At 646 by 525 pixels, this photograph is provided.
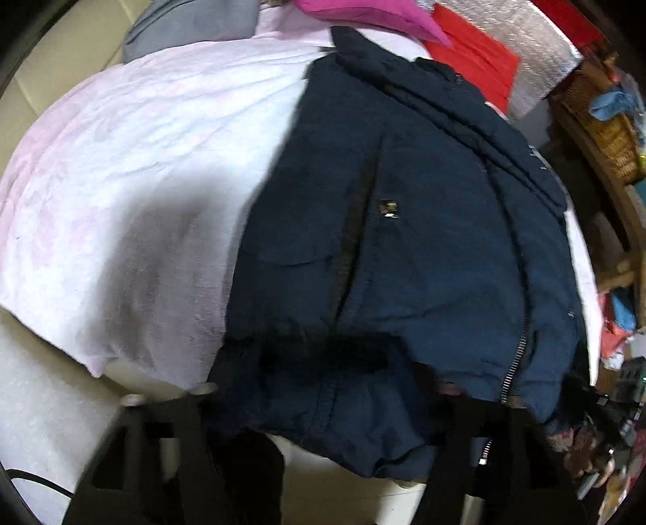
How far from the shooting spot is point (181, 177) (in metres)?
0.135

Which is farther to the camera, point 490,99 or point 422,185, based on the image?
point 490,99

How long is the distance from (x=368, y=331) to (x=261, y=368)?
0.054 metres

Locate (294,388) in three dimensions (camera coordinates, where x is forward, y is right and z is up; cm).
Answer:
(10.6, -1.3, -5.1)

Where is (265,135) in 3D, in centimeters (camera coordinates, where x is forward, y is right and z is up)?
(15.7, -4.2, 10.3)

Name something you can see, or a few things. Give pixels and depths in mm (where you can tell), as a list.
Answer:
- red cloth [472, 60]
- magenta cushion [363, 15]
- white-pink fleece blanket [141, 161]: 134 mm
- dark navy padded jacket [403, 242]: 137 mm
- grey garment [189, 28]
- silver foil mat [537, 36]

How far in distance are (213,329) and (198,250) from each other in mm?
45

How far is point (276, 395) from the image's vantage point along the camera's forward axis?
0.104 m

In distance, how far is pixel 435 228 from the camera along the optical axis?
0.479ft

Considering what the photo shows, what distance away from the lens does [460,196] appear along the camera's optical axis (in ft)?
0.559

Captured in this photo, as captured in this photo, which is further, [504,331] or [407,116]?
[407,116]

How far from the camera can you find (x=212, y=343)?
4.65 inches

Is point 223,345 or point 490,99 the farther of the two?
point 490,99

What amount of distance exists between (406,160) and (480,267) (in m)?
0.095

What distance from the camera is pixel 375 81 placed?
0.212 metres

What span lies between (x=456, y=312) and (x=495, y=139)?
0.274m

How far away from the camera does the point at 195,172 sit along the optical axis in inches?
5.40

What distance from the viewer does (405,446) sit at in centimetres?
10.1
